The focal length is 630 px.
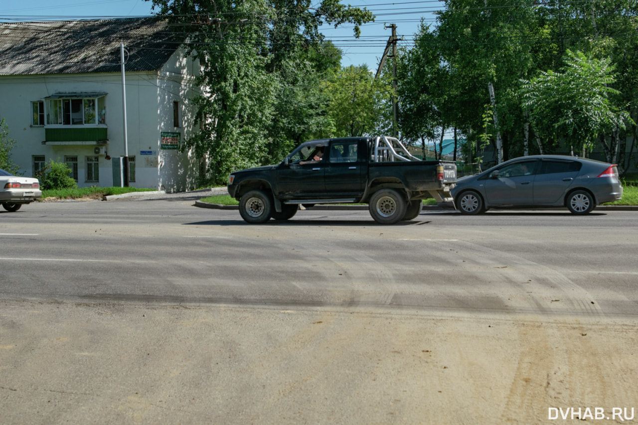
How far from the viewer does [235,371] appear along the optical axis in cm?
459

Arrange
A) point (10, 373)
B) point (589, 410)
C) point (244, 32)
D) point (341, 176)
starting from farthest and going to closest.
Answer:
point (244, 32)
point (341, 176)
point (10, 373)
point (589, 410)

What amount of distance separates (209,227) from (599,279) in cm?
903

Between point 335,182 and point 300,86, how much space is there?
3223cm

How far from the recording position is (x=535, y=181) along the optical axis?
16828 mm

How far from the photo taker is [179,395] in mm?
4145

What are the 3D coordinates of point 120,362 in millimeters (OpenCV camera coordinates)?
(-1510, 1144, 4828)

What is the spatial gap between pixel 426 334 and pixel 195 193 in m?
31.3

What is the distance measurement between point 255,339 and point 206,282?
8.63 ft

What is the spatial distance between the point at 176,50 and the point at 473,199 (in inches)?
1148

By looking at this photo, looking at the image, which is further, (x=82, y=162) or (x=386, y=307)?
(x=82, y=162)

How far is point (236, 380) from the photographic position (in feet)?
14.4

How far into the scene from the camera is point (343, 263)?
30.0ft

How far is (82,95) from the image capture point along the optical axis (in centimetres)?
4034

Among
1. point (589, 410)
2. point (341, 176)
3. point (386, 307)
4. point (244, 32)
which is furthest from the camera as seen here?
point (244, 32)

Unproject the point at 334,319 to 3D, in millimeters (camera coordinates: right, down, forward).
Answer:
(150, 1018, 6043)

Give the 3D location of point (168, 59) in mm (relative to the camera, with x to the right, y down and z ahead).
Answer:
(-9603, -9778, 40469)

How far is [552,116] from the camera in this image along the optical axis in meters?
24.9

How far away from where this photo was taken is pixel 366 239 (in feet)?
38.5

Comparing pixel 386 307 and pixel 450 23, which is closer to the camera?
pixel 386 307

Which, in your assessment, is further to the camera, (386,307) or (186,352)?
(386,307)

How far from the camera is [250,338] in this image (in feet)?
17.9

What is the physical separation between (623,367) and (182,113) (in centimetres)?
4081
